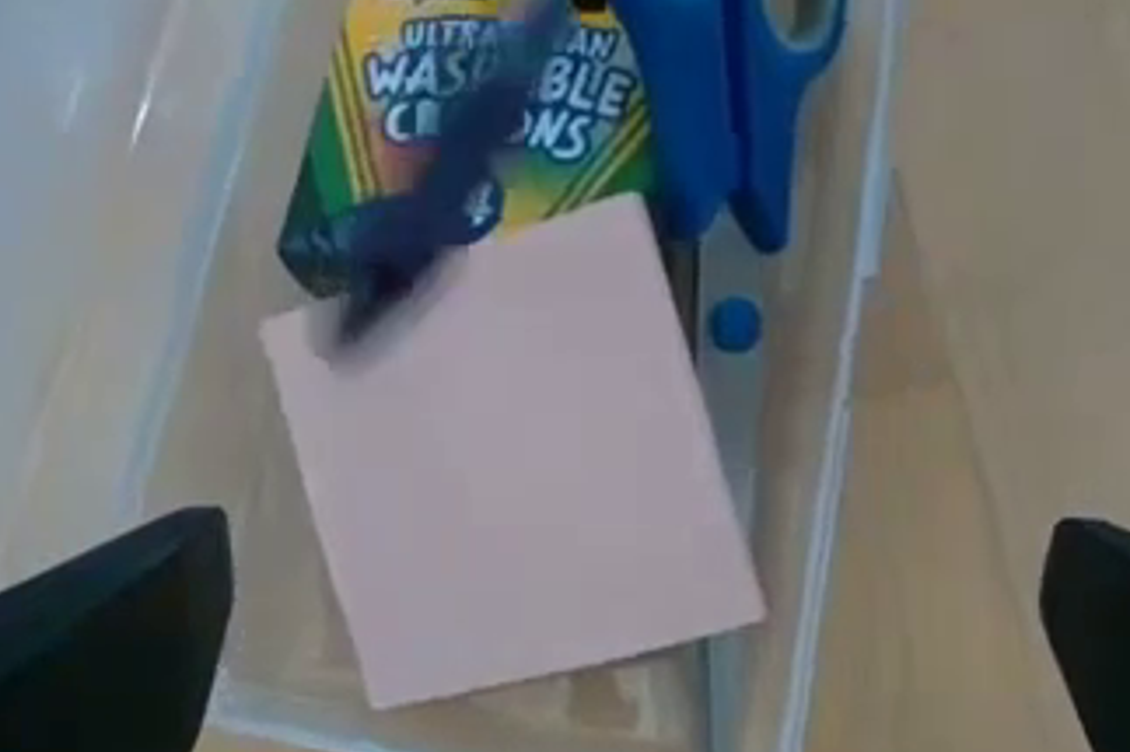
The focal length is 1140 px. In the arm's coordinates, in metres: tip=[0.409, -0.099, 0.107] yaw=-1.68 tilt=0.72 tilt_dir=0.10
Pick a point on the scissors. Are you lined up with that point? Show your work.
Scissors: at (729, 50)
Going straight down, the gripper lands at: (699, 684)
Offset right in the image ≈ 0.014 m
Offset up in the image ≈ 0.100 m
Image right, in the arm's axes = (cos(yaw), sin(yaw)) = (cos(-1.68), sin(-1.68)) = (-0.109, -0.994)
Image up, in the arm's axes = (-sin(yaw), cos(yaw)) = (0.994, -0.109)
Move = offset right * image right + offset up * image up = 0.014 * (-0.109, -0.994) + 0.100 * (0.994, -0.109) = (0.098, -0.025) m
Target = tip + move = (0.409, -0.099) + (0.098, -0.025) = (0.507, -0.124) m
Distance to move = sqrt(0.098^2 + (-0.025)^2) = 0.101 m
Lined up (within 0.02 m)? 0.101 >= 0.02, so no
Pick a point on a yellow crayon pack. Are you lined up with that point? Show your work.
Yellow crayon pack: at (421, 50)
Going straight down, the gripper lands at: (699, 684)
Offset right in the image ≈ -0.044 m
Offset up in the image ≈ 0.115 m
Image right, in the arm's axes = (cos(yaw), sin(yaw)) = (cos(-1.68), sin(-1.68)) = (-0.109, -0.994)
Image up, in the arm's axes = (-sin(yaw), cos(yaw)) = (0.994, -0.109)
Move = offset right * image right + offset up * image up = -0.044 * (-0.109, -0.994) + 0.115 * (0.994, -0.109) = (0.119, 0.031) m
Target = tip + move = (0.409, -0.099) + (0.119, 0.031) = (0.528, -0.068) m
Distance to move = sqrt(0.119^2 + 0.031^2) = 0.123 m
Lined up (within 0.02 m)? 0.123 >= 0.02, so no
